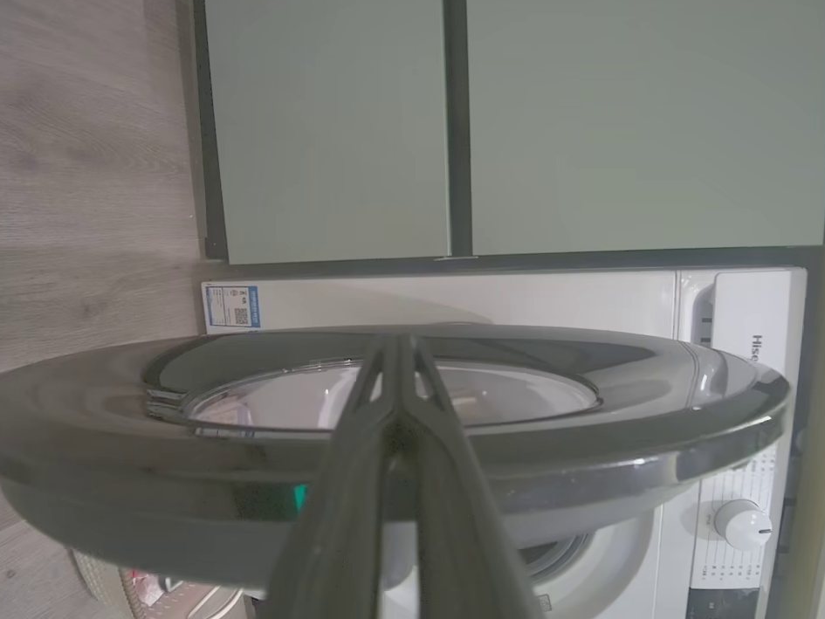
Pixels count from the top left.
narrower than 10 cm, the white dial? True or false?
true

Work out how far the white dial is from the camera's viewpoint. Use centimeters. Round it. Digits only.
49

What's the distance from my viewpoint to the white washing machine? Use centimeters. Round it. Digits only.
54

